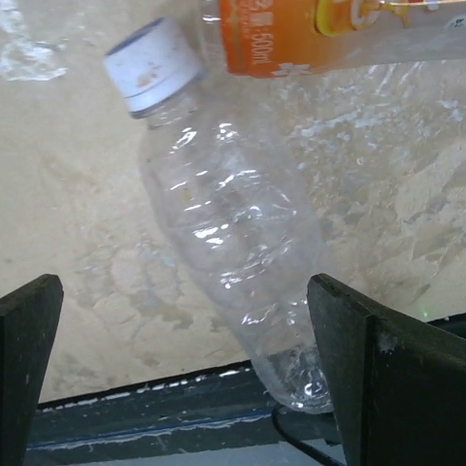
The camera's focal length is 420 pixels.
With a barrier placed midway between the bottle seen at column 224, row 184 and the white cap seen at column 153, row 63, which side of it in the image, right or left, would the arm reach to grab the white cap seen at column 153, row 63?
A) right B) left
B
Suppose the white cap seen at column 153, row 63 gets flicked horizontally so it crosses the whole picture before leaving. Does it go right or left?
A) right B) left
A
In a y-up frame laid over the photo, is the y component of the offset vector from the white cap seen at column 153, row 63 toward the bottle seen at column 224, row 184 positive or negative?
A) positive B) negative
B
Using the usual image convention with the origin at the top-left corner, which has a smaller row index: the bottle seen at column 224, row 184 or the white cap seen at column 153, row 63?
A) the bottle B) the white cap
B
